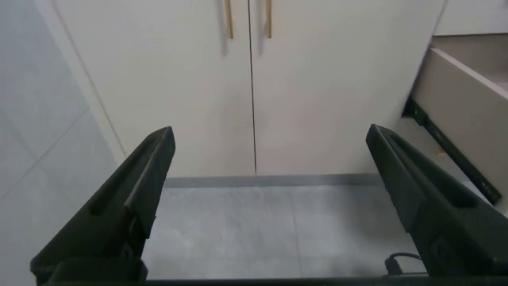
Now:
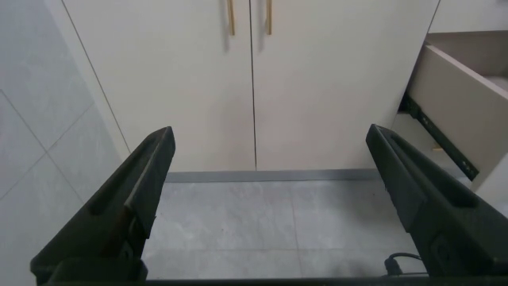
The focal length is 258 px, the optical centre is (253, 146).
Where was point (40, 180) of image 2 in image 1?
[31, 190]
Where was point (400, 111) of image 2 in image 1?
[404, 116]
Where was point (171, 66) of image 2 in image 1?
[167, 70]
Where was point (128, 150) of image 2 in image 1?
[125, 155]
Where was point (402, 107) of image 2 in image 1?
[406, 111]
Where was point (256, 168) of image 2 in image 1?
[256, 173]
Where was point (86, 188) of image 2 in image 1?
[81, 196]
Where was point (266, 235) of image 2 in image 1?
[266, 242]
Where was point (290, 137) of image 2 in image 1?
[290, 141]
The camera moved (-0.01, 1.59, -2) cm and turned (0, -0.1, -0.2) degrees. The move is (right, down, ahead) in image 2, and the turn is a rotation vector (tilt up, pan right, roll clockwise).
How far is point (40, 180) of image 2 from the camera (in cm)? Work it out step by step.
Match in image 1: (31, 190)
Lens distortion: too large to triangulate
Depth by eye ≈ 51.8 cm
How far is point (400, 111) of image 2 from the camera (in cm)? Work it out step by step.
Match in image 1: (404, 116)
Lens distortion: small
Corrected for the turn = (404, 116) rotated by (0, 0.1, 0.2) degrees = (405, 116)
Parallax in x = 405 − 400 = 5 px, too small to triangulate
Depth by eye ≈ 73.8 cm
